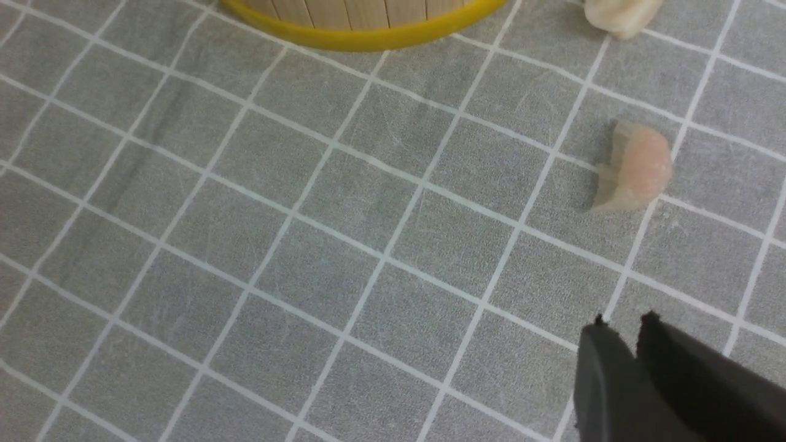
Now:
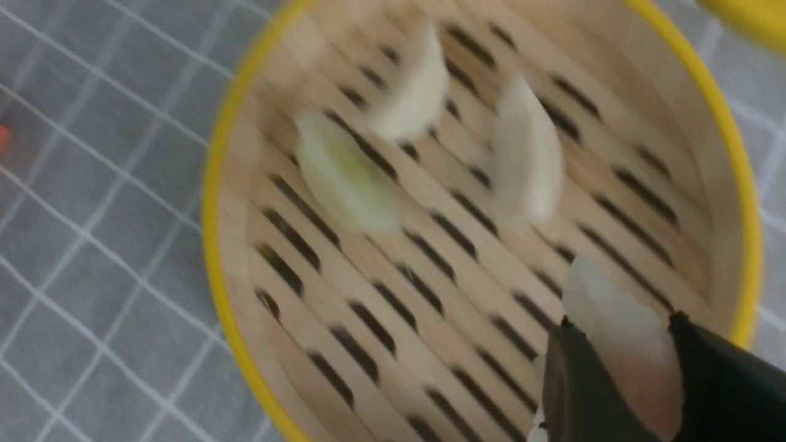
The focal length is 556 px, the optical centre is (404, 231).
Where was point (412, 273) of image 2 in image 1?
out of view
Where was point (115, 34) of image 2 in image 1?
out of view
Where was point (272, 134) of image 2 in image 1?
out of view
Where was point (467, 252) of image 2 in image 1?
out of view
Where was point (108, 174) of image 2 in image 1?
out of view
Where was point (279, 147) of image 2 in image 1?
out of view
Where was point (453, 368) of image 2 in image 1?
out of view
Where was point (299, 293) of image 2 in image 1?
out of view
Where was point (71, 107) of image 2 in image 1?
out of view
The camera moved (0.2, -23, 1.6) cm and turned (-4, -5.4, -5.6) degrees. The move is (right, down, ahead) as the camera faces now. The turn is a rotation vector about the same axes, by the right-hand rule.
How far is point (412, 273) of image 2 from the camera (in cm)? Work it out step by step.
Same point in image 1: out of view, so can't triangulate
Depth by eye: about 26.2 cm
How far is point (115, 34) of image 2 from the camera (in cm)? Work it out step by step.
Same point in image 1: out of view, so can't triangulate
Depth by eye: about 35.9 cm
